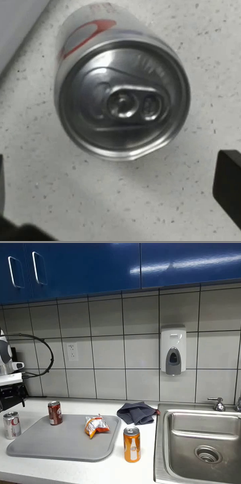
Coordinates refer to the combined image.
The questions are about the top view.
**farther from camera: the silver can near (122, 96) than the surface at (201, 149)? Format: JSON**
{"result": false}

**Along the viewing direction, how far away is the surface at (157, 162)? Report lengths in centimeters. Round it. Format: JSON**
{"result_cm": 30}

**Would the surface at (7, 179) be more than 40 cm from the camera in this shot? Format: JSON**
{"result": false}

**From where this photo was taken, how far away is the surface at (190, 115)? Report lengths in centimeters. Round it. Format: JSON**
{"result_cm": 29}

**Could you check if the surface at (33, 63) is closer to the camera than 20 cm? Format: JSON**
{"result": false}

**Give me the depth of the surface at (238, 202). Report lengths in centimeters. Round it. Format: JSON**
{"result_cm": 15}

